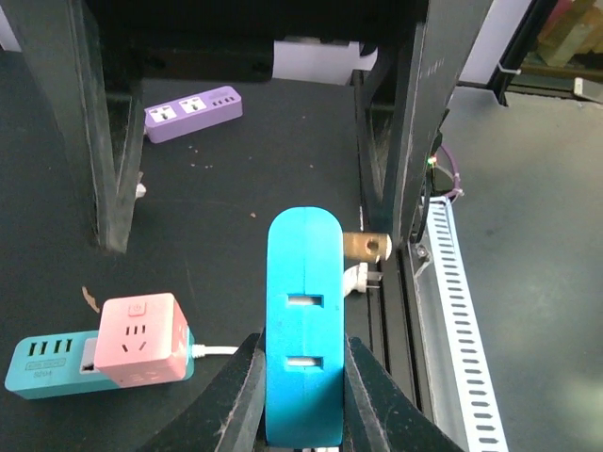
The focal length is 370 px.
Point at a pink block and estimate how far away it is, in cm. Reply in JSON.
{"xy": [143, 331], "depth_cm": 30.5}
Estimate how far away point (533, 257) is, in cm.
50.0
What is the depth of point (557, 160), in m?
0.633
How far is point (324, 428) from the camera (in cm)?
7.7
